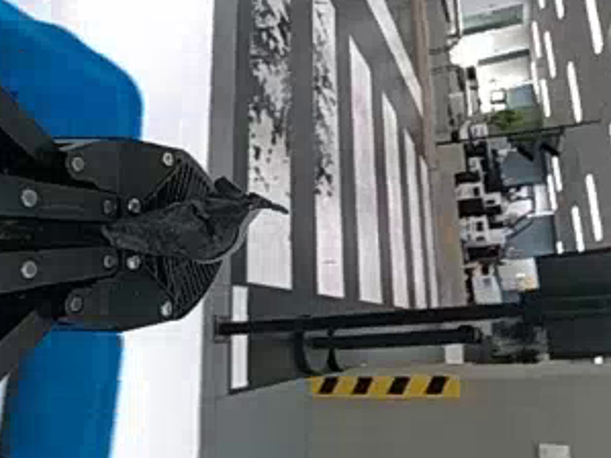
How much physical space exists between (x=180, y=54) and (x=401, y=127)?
494.4 centimetres

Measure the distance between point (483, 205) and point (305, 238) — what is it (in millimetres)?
7332

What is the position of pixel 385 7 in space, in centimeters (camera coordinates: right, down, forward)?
(96.3, -267.1, 525.1)

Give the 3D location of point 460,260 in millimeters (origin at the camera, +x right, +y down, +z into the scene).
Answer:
(2602, 532, 7177)

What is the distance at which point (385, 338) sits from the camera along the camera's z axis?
7.376 ft

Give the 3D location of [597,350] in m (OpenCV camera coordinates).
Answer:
(0.910, 0.381, 1.275)

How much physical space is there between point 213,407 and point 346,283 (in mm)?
1509

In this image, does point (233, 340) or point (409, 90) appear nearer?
point (233, 340)

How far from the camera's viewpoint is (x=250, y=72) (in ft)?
7.177

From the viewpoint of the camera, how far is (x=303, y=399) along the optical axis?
225.0 cm

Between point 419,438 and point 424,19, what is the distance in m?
6.852

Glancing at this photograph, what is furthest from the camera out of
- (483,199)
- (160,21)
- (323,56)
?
(483,199)

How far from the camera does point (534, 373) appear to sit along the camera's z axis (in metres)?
1.977

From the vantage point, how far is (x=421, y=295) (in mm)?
5129

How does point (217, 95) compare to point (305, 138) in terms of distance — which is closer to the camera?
point (217, 95)

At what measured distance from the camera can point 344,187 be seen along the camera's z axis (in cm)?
317.9

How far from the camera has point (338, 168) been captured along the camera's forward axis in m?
3.108

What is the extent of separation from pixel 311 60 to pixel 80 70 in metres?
2.746

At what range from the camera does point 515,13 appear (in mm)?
9936

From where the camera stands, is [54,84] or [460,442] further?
[460,442]

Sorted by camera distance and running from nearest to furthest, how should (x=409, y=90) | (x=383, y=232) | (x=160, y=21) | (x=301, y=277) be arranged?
(x=160, y=21), (x=301, y=277), (x=383, y=232), (x=409, y=90)

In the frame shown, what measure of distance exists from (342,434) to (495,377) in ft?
2.642

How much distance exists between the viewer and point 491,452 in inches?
73.55
